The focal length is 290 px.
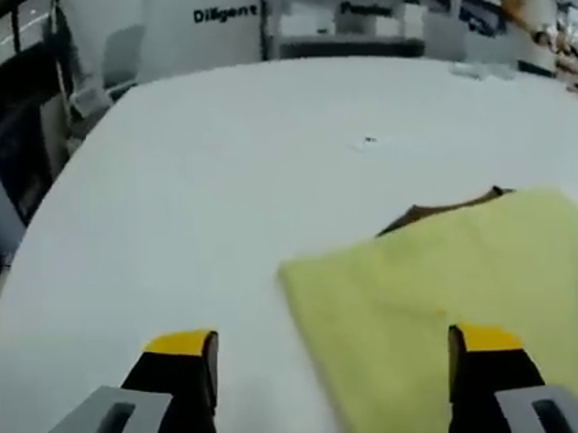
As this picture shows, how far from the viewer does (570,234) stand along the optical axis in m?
0.20

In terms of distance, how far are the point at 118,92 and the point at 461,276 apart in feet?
6.23

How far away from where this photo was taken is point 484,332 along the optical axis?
83mm

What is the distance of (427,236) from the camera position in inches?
8.69

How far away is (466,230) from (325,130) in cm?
24.4

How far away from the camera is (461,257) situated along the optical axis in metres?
0.20

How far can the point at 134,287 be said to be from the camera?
20.9cm

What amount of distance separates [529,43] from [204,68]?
7.772ft

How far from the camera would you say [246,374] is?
0.16 m

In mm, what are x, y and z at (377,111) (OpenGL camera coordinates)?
(146, 177, -449)

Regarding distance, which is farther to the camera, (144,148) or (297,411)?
(144,148)

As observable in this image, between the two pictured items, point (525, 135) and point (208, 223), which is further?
point (525, 135)

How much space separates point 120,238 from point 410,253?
26.4 cm

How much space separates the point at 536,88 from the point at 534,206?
3.146 ft

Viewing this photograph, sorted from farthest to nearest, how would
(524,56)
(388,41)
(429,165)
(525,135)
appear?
(388,41) > (524,56) > (525,135) > (429,165)

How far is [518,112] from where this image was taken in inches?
18.91

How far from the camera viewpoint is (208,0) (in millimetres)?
1806

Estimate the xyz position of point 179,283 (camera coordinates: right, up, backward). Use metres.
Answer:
(-0.086, -0.052, -0.212)

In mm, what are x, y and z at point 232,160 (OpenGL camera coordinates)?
(-69, 67, -345)

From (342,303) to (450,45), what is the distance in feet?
6.53

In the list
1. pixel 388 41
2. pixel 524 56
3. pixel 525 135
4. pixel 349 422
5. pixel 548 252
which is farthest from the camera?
pixel 388 41

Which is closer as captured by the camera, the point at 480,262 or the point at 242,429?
the point at 242,429

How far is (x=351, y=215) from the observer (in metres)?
0.26
